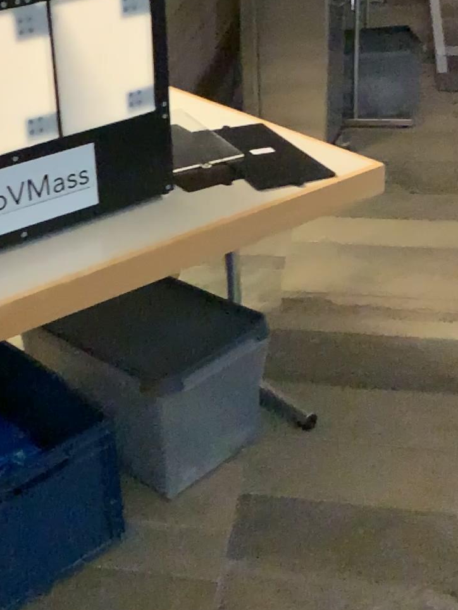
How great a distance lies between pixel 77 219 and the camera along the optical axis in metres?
1.97

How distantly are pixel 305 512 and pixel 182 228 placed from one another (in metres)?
0.76

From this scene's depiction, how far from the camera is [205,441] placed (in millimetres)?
2455

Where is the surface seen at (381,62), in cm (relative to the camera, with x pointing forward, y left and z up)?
(468, -71, 113)

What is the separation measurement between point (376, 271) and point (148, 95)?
1.53 meters

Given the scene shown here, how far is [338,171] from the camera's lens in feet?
7.06

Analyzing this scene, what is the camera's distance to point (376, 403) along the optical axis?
272cm

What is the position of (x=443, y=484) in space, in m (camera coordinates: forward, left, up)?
(2.43, -0.48, -0.40)

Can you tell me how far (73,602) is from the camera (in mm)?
2129

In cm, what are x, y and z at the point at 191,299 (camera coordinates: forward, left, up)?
(256, 9, 1)

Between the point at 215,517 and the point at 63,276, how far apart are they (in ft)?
2.59

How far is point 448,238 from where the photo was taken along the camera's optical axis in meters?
3.54

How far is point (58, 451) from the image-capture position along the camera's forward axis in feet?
6.91

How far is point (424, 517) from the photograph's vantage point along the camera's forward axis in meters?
2.33

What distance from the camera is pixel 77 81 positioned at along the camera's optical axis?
6.06 feet
